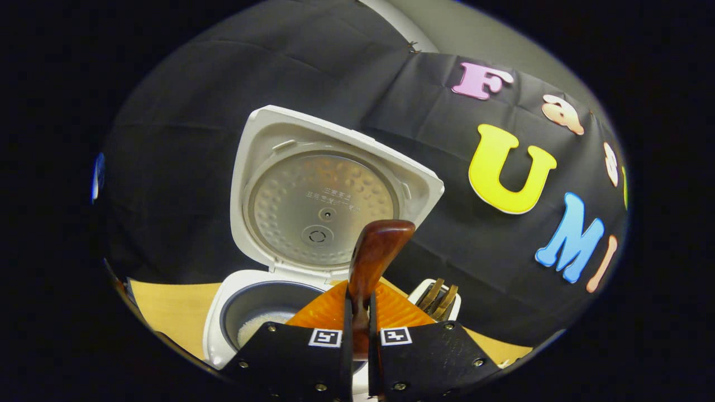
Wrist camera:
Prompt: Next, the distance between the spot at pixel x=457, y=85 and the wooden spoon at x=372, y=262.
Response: Close to 928 mm.

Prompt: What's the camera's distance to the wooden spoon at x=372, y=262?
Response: 93 mm from the camera.

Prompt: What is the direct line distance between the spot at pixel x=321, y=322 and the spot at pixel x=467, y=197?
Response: Looks like 665 mm.

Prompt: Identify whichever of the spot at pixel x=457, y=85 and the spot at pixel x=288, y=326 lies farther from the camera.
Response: Looks like the spot at pixel x=457, y=85.

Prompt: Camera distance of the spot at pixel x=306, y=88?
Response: 645 mm from the camera.

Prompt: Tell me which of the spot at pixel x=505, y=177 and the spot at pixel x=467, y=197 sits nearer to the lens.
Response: Pretty sure it's the spot at pixel x=505, y=177.

